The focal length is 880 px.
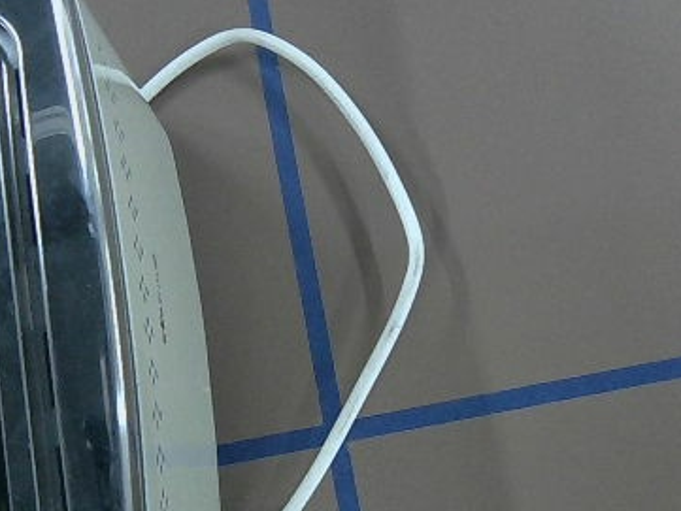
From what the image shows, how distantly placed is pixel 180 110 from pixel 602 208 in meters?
0.217

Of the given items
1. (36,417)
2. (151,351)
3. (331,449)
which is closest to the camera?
(36,417)

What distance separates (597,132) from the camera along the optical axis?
0.441m

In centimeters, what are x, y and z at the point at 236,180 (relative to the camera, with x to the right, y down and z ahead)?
(-5.1, -3.7, 43.9)

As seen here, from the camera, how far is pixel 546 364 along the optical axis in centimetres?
42.1

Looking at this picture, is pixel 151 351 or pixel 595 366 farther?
pixel 595 366

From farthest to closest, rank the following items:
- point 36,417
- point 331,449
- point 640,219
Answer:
1. point 640,219
2. point 331,449
3. point 36,417

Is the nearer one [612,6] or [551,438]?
[551,438]

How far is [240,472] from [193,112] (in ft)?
0.588

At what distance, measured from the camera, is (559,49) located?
0.448 m

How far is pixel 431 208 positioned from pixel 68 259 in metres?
0.224

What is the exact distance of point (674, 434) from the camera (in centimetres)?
41.5

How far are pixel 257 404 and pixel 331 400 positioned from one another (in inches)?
1.39

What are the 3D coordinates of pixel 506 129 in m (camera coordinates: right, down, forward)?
(0.084, -0.064, 0.441)

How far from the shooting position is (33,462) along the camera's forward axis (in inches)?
9.35

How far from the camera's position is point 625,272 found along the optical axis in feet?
1.406

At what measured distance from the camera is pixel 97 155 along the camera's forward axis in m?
0.257

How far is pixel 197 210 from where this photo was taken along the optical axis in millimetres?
436

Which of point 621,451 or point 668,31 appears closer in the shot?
point 621,451

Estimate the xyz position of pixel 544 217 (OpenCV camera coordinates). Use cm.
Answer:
(10.2, -1.9, 43.4)

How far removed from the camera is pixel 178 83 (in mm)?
447

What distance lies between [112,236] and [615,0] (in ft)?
1.029

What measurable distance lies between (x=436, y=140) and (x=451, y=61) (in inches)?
1.68
